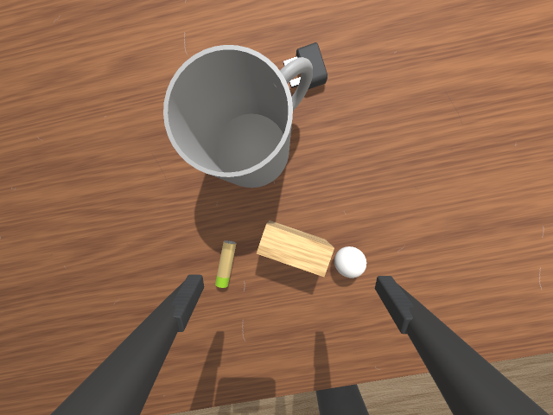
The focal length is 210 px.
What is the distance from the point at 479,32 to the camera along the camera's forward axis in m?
0.23

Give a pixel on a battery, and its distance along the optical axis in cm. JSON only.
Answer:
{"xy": [225, 264], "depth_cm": 23.2}

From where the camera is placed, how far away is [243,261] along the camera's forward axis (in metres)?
0.25

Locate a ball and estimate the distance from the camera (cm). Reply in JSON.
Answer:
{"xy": [350, 262], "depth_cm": 21.0}

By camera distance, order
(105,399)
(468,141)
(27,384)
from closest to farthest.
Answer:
(105,399) → (468,141) → (27,384)

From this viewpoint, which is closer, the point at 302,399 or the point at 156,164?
the point at 156,164

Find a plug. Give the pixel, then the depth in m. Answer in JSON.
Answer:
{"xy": [316, 62], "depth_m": 0.221}

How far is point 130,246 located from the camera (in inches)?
9.85

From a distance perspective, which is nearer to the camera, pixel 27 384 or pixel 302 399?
pixel 27 384

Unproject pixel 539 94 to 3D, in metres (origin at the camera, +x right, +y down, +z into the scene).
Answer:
(0.285, -0.122, 0.230)

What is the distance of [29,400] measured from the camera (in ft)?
0.85

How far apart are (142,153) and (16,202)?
0.541 ft

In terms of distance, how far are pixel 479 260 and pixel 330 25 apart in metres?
0.31

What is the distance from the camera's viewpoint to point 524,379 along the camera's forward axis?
2.933 feet

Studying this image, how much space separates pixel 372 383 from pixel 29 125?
1297 mm

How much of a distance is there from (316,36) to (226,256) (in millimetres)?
263

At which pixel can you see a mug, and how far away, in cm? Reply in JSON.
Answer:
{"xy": [234, 113], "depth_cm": 22.8}

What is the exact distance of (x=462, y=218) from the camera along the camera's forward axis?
9.28 inches

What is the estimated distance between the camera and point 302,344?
0.25m

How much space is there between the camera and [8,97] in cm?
25.1

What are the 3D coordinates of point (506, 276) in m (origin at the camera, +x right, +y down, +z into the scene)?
(0.256, 0.076, 0.236)

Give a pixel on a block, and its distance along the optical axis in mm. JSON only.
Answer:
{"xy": [295, 248], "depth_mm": 197}
